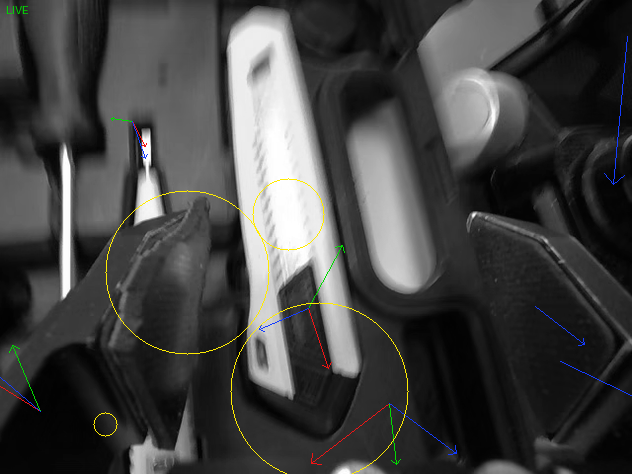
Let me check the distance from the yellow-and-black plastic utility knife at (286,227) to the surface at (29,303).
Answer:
8.4 centimeters.
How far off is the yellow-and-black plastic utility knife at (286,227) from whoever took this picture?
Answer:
13.7 centimeters.
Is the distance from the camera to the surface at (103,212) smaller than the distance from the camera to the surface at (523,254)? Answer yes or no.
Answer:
No.
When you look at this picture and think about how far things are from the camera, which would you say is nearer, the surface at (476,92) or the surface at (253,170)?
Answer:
The surface at (253,170).
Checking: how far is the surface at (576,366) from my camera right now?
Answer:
6.7 centimeters.
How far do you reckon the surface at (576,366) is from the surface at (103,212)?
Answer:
13.9 centimeters.
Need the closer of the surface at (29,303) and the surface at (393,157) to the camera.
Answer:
The surface at (29,303).
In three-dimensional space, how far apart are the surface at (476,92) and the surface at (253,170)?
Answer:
23.4 centimeters.
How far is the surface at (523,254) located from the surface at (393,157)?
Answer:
9.0 centimeters.
